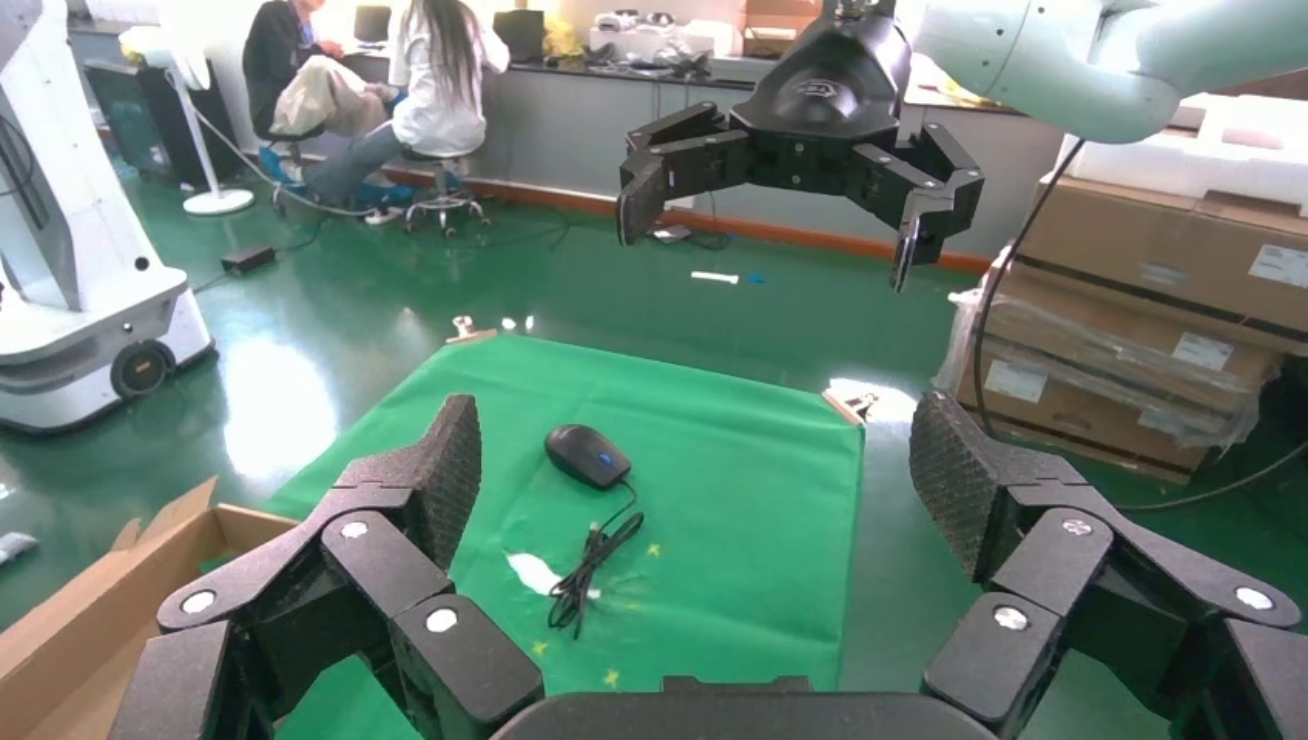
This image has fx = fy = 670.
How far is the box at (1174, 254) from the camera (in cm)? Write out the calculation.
Physical size ≈ 28.1 cm
Opposite edges: (1160, 315), (1189, 197)
Size in the image = √((1189 - 1160)² + (315 - 197)²) = 122 px
Depth = focal length × physical size / size in the image = 670 × 28.1 / 122 = 154.3 cm
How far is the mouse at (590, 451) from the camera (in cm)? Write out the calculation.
Physical size ≈ 5.9 cm
Opposite edges: (569, 475), (604, 436)
Size in the image = √((604 - 569)² + (475 - 436)²) = 52 px
Depth = focal length × physical size / size in the image = 670 × 5.9 / 52 = 76.0 cm
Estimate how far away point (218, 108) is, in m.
3.475
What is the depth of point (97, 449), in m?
1.958
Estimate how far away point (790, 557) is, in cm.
65.5
